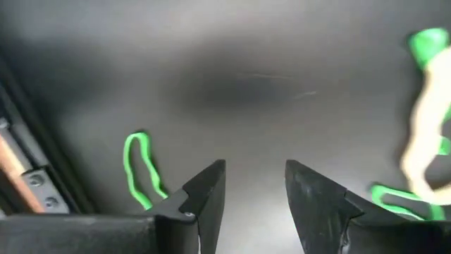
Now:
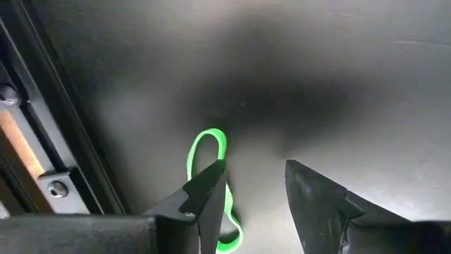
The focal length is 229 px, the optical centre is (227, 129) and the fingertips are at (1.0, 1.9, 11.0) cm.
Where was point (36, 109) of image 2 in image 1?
[19, 129]
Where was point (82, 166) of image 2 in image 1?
[53, 164]
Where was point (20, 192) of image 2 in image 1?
[5, 191]
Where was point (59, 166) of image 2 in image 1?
[36, 166]
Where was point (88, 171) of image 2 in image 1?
[56, 167]
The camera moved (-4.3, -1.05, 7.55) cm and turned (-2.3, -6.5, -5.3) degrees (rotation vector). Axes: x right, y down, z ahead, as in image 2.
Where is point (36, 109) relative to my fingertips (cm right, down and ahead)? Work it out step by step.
Match in image 1: (19, 129)
Lens distortion: small
Corrected for the turn = (19, 129) rotated by (2.3, 6.5, 5.3) degrees = (63, 104)
Disparity in x = 63 - 36 = 27 px
Pixels from centre = 63 - 227 = -164 px
Depth = (focal length * move right - pixels from centre * move ahead) / disparity = (229 * (-4.3) - (-164) * 7.55) / 27 = (-984.7 - (-1238.2)) / 27 = 253.5 / 27 = 9.4 cm
Right of the camera = (x - centre x) * depth / focal length = (36 - 227) * 9.4 / 229 = -7.8 cm
Down from the camera = (y - centre y) * depth / focal length = (109 - 129) * 9.4 / 229 = -0.8 cm
Offset = (right, down, depth) - fingertips = (-7.8, -0.8, 9.4) - (1.0, 1.9, 11.0) = (-8.8, -2.7, -1.6) cm
Between the fingers? no
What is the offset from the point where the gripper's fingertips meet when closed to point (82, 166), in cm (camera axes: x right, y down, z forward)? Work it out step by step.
Match in image 1: (53, 164)
Lens distortion: small
Corrected for the turn = (53, 164) rotated by (2.3, 6.5, 5.3) degrees = (90, 139)
Disparity in y = 139 - 166 = -27 px
Pixels from centre = 139 - 129 = 10 px
Depth = (focal length * move down - pixels from centre * move ahead) / disparity = (229 * (-1.05) - 10 * 7.55) / (-27) = (-240.45 - 75.5) / (-27) = -315.95 / (-27) = 11.7 cm
Right of the camera = (x - centre x) * depth / focal length = (82 - 227) * 11.7 / 229 = -7.4 cm
Down from the camera = (y - centre y) * depth / focal length = (166 - 129) * 11.7 / 229 = 1.9 cm
Offset = (right, down, depth) - fingertips = (-7.4, 1.9, 11.7) - (1.0, 1.9, 11.0) = (-8.4, 0.0, 0.7) cm
Between the fingers? no
